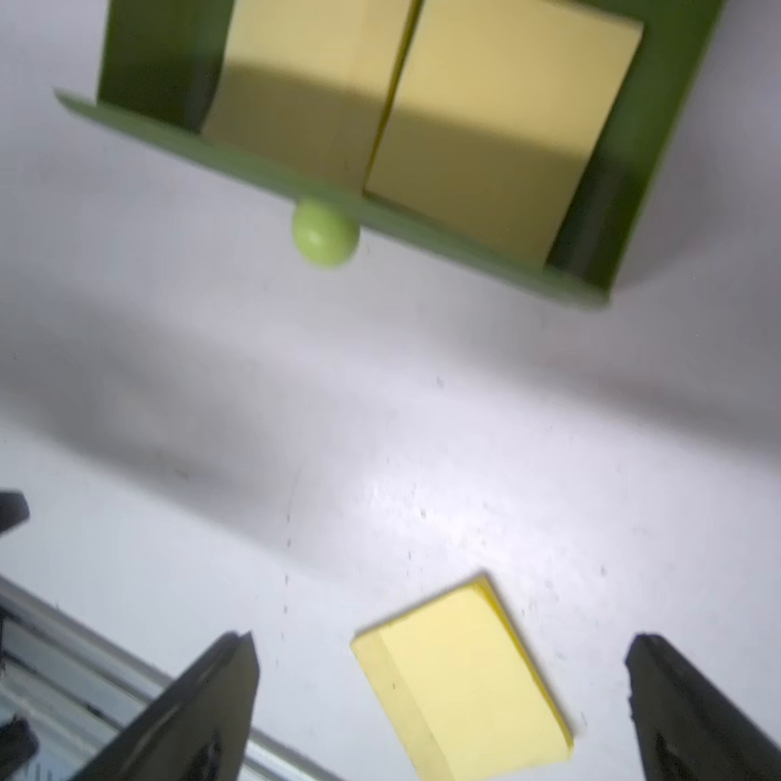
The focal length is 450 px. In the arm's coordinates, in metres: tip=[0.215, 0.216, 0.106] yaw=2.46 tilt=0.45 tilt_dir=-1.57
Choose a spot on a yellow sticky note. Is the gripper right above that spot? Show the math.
Yellow sticky note: pixel (477, 721)
Where the gripper would land: (501, 500)
Error right in the image ≈ -0.008 m
Error up in the image ≈ -0.098 m
Image right, in the arm's axes = (cos(yaw), sin(yaw)) = (cos(2.46), sin(2.46)) = (-0.777, 0.630)
Image up, in the arm's axes = (-sin(yaw), cos(yaw)) = (-0.630, -0.777)
Move = error right · image right + error up · image up = -0.008 · (-0.777, 0.630) + (-0.098) · (-0.630, -0.777) = (0.068, 0.071) m
Target = tip + move = (0.215, 0.216) + (0.068, 0.071) = (0.283, 0.287) m
Distance to move = √(0.068² + 0.071²) = 0.098 m
Lined up (within 0.02 m)? 0.098 ≥ 0.02, so no
